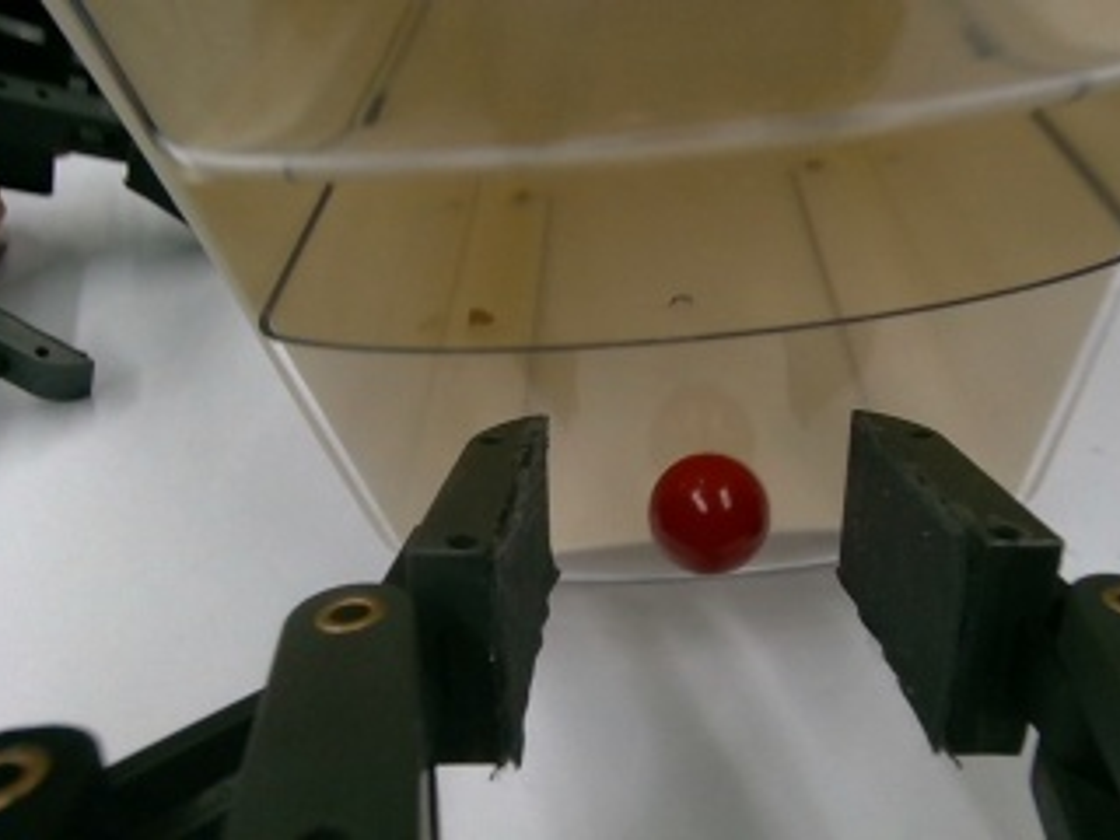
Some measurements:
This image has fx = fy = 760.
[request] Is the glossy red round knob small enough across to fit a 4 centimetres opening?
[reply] Yes.
